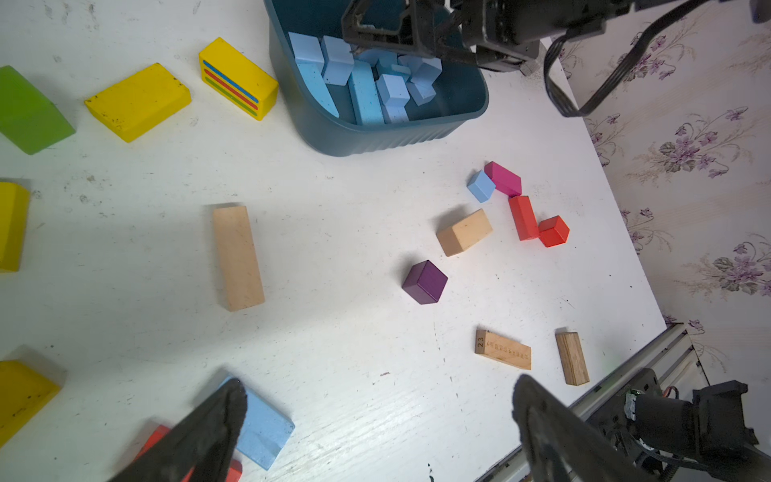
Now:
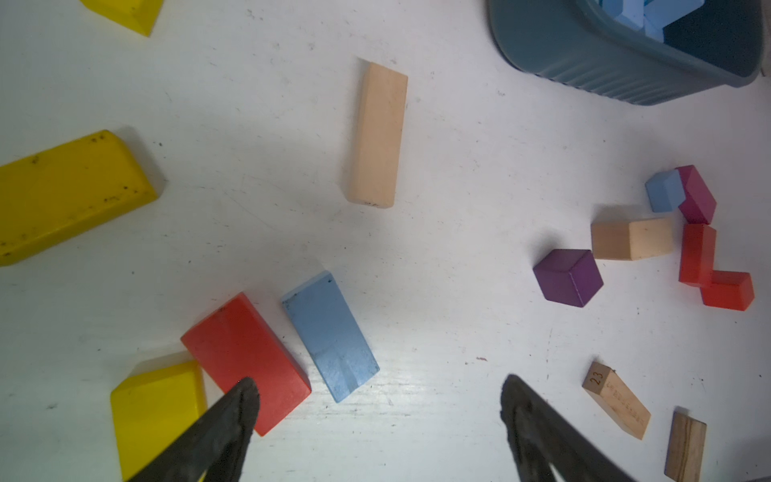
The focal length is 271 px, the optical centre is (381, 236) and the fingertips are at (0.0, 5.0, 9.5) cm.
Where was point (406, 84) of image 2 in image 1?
[246, 212]
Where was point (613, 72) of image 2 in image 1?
[396, 139]
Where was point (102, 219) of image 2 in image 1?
[15, 430]
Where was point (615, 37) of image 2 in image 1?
[374, 131]
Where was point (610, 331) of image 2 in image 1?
[481, 302]
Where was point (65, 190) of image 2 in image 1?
out of view
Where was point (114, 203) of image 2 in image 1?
[22, 413]
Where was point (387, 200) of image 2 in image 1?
[258, 299]
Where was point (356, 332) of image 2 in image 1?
[266, 408]
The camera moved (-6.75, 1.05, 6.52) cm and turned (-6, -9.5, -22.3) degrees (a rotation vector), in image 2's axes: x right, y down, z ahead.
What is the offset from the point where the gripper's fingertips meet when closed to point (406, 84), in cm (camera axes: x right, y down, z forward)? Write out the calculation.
In image 1: (246, 212)
Lens distortion: small
Without the rotation = (246, 212) rotated by (6, 9.5, 22.3) degrees = (318, 147)
Disparity in x = 318 - 406 = -88 px
Pixels from centre = 318 - 381 = -63 px
Depth = (focal length * move right - pixels from centre * move ahead) / disparity = (271 * (-6.75) - (-63) * 6.52) / (-88) = (-1829.25 - (-410.76)) / (-88) = -1418.49 / (-88) = 16.1 cm
Right of the camera ~ 1.5 cm
Down from the camera ~ -8.5 cm
From the fingertips = (right, down, depth) - fingertips = (1.5, -8.5, 16.1) - (0.0, 5.0, 9.5) = (1.5, -13.5, 6.6) cm
Would the fingertips close on that exact spot? no
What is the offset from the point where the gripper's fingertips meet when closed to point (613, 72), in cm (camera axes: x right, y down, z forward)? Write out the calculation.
In image 1: (396, 139)
Lens distortion: small
Without the rotation = (396, 139) rotated by (6, 9.5, 22.3) degrees = (487, 125)
Disparity in x = 487 - 613 = -126 px
Pixels from centre = 487 - 381 = 106 px
Depth = (focal length * move right - pixels from centre * move ahead) / disparity = (271 * (-6.75) - 106 * 6.52) / (-126) = (-1829.25 - 691.12) / (-126) = -2520.37 / (-126) = 20.0 cm
Right of the camera ~ 17.3 cm
Down from the camera ~ -11.4 cm
From the fingertips = (right, down, depth) - fingertips = (17.3, -11.4, 20.0) - (0.0, 5.0, 9.5) = (17.3, -16.4, 10.5) cm
Would the fingertips close on that exact spot? no
